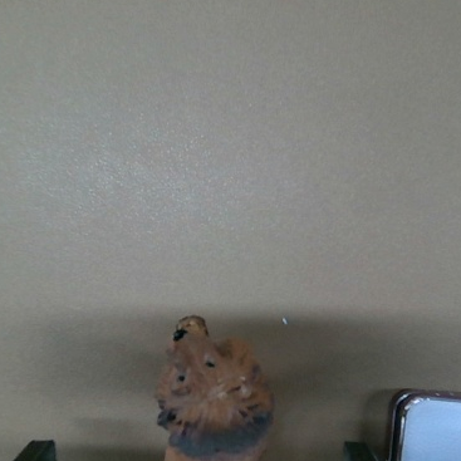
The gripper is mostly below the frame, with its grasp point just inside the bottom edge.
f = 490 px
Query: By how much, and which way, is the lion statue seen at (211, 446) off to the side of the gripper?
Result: 0.5 centimeters right.
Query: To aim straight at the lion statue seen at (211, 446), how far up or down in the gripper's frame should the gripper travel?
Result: 1.8 centimeters up.
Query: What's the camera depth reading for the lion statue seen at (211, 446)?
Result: 13.0 centimeters.
